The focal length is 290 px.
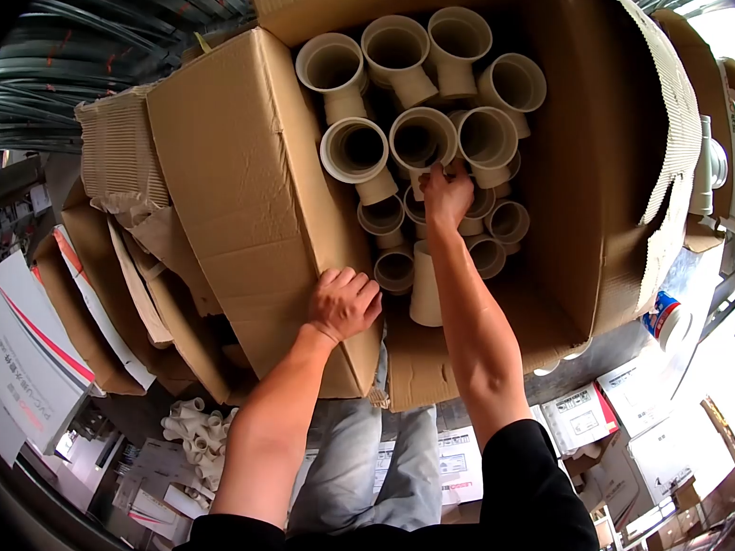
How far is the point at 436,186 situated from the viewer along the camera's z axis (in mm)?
415

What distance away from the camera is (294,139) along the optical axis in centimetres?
38.2

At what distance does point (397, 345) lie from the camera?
2.396 ft

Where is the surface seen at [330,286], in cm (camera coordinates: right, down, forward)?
(-5.7, 1.7, 43.8)

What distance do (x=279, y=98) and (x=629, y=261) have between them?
0.661 m

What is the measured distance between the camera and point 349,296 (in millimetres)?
441

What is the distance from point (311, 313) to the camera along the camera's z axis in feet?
1.551

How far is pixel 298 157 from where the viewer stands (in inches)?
15.19

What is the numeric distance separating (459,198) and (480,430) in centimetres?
32.6

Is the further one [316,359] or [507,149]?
[507,149]

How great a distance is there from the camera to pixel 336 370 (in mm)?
540

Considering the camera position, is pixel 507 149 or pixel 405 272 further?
pixel 405 272

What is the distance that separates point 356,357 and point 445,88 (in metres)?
0.561

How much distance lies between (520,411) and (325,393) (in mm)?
413

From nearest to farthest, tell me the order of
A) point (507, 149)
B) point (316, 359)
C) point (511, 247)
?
point (316, 359), point (507, 149), point (511, 247)

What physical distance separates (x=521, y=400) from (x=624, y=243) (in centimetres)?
36.5

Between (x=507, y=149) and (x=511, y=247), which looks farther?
(x=511, y=247)

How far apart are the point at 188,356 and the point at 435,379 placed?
1.958 feet

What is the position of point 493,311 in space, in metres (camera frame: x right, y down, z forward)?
(0.157, 0.046, 0.337)

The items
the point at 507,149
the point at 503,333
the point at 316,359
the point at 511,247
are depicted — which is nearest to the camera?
the point at 503,333

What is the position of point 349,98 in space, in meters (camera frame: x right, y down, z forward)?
(-0.037, -0.326, 0.463)

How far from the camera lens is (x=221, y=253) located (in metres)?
0.459

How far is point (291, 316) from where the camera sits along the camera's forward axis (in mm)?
496
